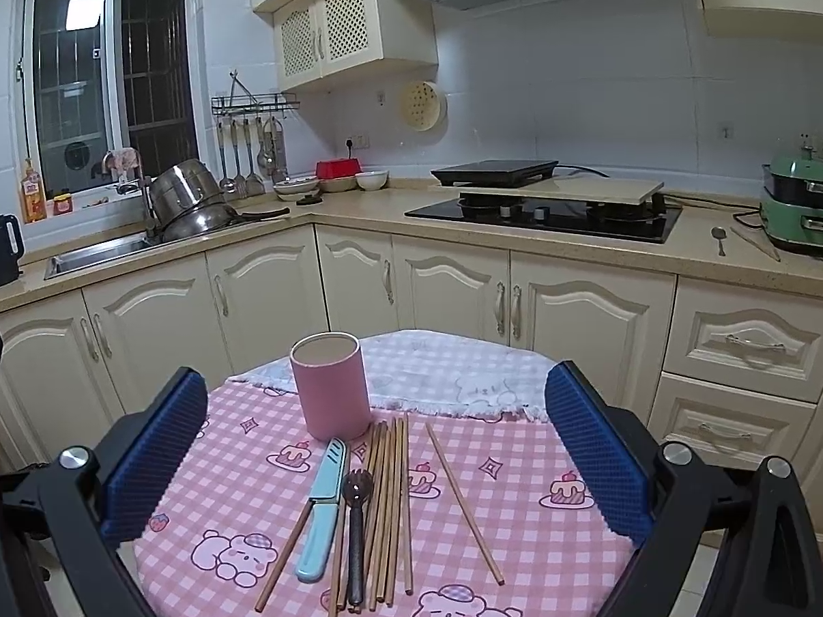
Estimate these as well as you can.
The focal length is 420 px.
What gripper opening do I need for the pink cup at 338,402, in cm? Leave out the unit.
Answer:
7.8
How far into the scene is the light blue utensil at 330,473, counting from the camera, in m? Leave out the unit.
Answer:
0.406
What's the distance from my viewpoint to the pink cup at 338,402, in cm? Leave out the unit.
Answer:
45.5
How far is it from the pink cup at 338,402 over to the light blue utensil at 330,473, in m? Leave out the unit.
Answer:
0.084
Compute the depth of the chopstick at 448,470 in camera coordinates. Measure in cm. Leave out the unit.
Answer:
39.8
